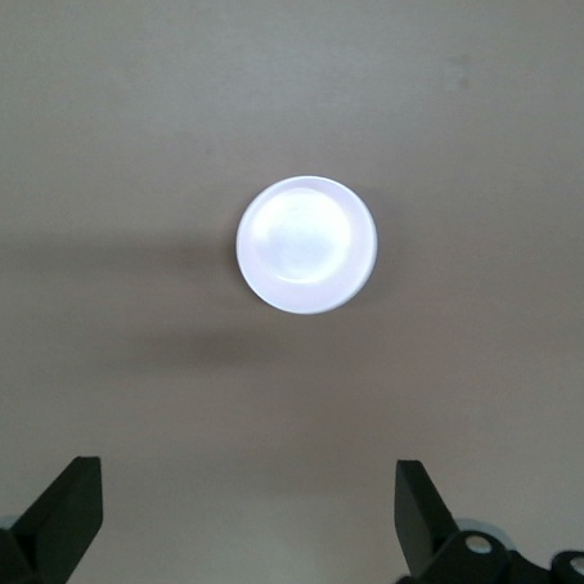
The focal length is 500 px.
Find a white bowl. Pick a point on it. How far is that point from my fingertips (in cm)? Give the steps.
Where the fingertips would meet: pixel (250, 469), depth: about 16.4 cm
White bowl: pixel (308, 239), depth: about 46.4 cm
Forward = object depth - fingertip depth = 46.4 - 16.4 = 30.0 cm
Right of the fingertips: about 3.5 cm
Down from the fingertips: about -10.0 cm
Distance = sqrt(forward^2 + right^2 + down^2) = sqrt(30.0^2 + 3.5^2 + (-10.0)^2) = 31.8 cm
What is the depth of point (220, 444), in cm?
51.5
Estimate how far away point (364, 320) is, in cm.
49.5
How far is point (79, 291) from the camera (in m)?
0.46
